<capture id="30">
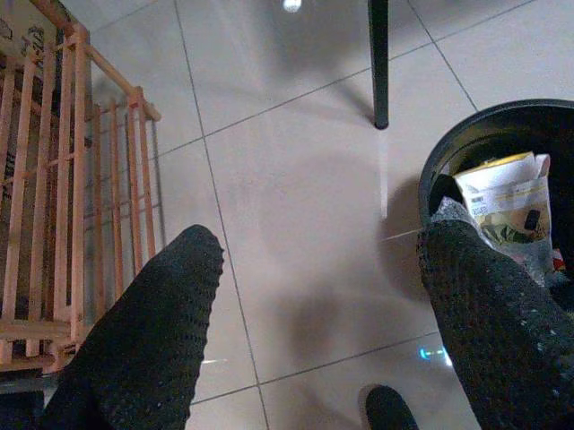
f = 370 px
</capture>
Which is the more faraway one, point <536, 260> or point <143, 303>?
point <536, 260>

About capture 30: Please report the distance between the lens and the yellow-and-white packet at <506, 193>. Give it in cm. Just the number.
50.4

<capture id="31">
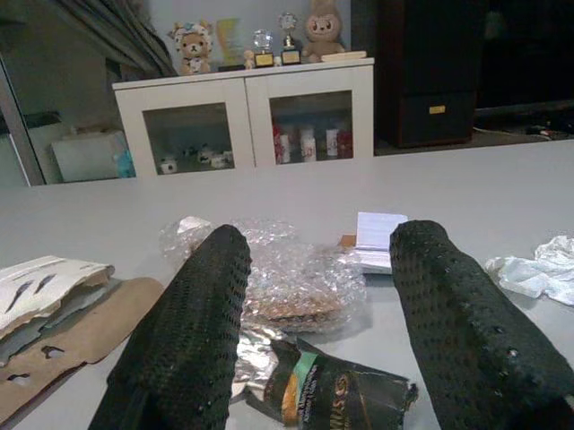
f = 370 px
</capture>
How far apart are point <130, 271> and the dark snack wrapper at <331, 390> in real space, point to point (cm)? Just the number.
25.3

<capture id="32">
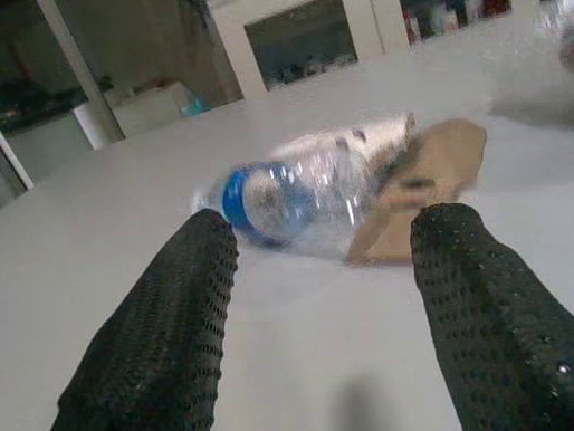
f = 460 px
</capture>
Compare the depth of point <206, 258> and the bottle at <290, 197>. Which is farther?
bottle at <290, 197>

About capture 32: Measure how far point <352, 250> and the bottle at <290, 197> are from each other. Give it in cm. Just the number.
5.3

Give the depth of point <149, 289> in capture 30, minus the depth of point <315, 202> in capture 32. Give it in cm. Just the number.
-20.5

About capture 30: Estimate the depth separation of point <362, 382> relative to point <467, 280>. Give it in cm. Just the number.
53.3

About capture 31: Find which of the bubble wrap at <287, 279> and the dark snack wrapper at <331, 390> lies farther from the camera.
bubble wrap

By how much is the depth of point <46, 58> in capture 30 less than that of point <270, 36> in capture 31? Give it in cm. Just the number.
45.2

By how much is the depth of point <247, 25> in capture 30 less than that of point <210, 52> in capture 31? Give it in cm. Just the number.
26.3

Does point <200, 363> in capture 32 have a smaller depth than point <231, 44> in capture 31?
Yes.

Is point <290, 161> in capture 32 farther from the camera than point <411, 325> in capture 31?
Yes.

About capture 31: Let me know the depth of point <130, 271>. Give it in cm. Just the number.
35.1

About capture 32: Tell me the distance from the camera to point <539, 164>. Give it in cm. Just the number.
26.1

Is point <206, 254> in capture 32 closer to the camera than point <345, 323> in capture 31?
Yes.

